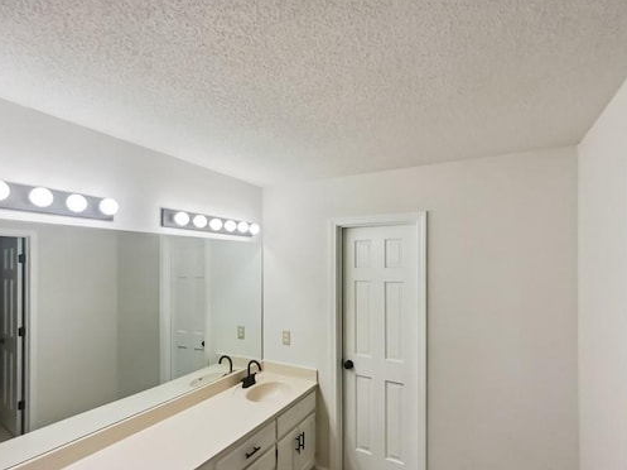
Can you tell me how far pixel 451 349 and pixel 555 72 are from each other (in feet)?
5.17

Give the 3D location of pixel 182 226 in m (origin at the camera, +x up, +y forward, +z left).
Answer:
(0.05, 2.06, 0.86)

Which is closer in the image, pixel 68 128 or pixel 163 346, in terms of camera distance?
pixel 68 128

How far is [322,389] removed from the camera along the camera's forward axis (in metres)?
2.48

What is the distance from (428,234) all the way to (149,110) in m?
1.78

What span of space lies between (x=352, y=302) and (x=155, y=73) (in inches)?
77.6

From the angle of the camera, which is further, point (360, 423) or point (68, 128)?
point (360, 423)

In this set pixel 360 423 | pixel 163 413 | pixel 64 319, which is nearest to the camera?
pixel 64 319

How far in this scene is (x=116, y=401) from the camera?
5.50ft

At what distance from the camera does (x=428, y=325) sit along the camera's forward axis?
2.17m

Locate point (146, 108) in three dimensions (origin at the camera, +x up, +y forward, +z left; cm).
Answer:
(54, 141, 73)

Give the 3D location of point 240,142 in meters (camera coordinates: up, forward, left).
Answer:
(0.51, 1.82, 0.41)

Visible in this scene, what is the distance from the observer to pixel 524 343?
1936 mm

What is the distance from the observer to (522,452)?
189cm

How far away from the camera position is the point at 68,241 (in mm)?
1546

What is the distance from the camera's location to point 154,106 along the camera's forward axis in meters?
1.40

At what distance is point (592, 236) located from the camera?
1.64 m

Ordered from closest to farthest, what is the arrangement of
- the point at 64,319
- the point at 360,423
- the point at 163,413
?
the point at 64,319
the point at 163,413
the point at 360,423

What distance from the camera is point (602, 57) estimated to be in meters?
1.14

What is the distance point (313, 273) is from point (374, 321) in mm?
593

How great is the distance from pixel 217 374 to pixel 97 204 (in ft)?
4.91

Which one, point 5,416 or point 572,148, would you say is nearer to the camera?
point 5,416

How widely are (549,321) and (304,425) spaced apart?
1733 millimetres
